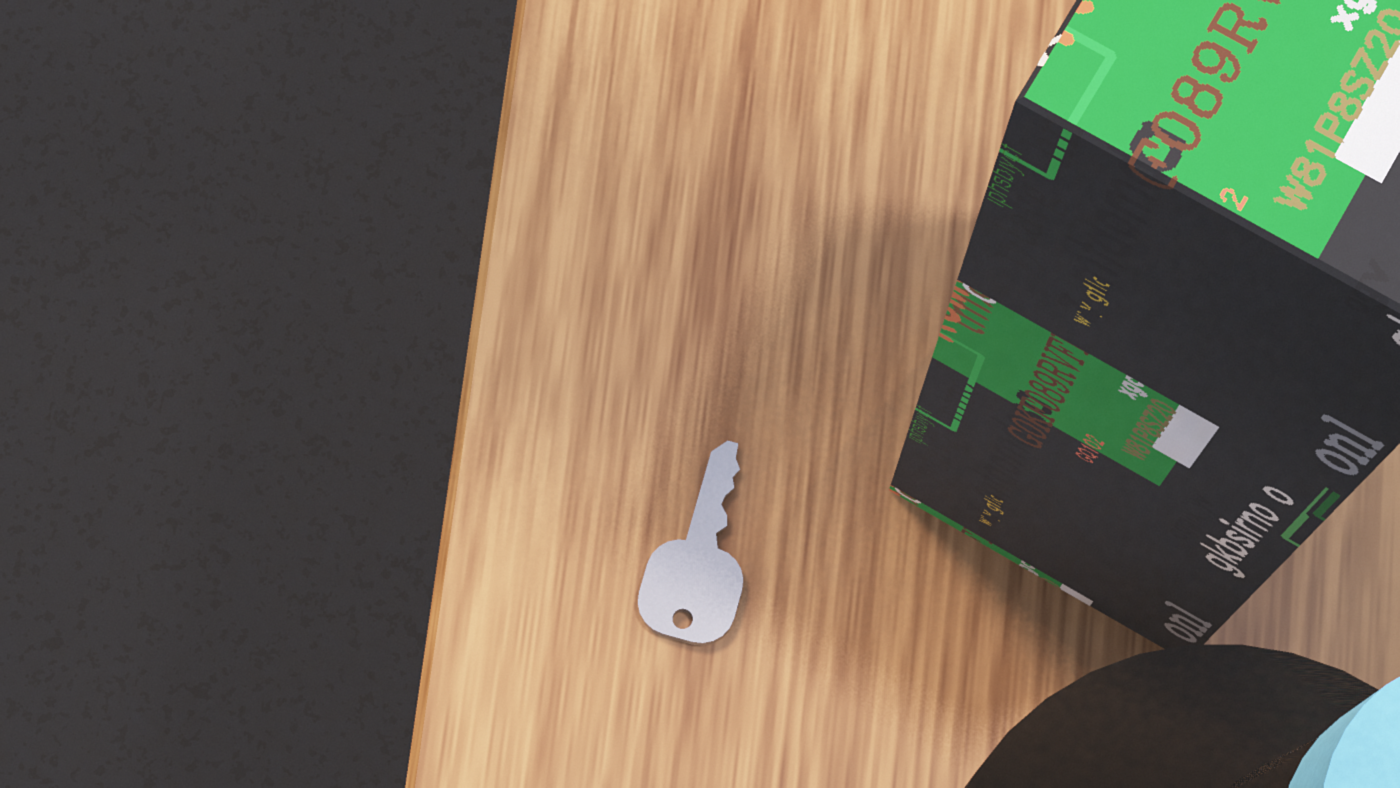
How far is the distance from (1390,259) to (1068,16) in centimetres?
5.1

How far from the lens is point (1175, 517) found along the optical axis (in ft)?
1.557

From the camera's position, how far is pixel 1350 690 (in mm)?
348

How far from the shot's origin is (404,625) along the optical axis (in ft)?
3.929

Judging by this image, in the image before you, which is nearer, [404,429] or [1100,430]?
[1100,430]

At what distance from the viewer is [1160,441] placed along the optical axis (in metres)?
0.445

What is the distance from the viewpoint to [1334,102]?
361 millimetres

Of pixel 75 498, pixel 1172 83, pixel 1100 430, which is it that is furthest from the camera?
pixel 75 498

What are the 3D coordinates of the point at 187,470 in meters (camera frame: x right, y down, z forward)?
(-0.219, 0.033, 1.214)

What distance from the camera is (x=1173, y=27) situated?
36.3cm

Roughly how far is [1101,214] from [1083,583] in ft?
0.571

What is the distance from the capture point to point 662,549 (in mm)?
552

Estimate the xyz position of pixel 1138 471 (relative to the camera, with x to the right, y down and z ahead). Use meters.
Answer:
(0.071, 0.013, 0.464)

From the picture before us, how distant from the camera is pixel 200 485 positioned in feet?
3.979

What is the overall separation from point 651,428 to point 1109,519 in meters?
0.105

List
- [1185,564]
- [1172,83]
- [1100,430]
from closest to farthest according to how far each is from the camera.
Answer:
[1172,83], [1100,430], [1185,564]

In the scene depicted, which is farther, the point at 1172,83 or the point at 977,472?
the point at 977,472

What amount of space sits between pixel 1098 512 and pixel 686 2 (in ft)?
0.505

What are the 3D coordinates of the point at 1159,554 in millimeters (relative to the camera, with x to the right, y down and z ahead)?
(80, 28, 498)

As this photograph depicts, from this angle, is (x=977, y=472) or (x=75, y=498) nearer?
(x=977, y=472)

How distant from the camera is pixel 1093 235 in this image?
0.386 m

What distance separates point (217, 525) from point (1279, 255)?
89.7 cm

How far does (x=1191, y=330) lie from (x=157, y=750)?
2.796 ft
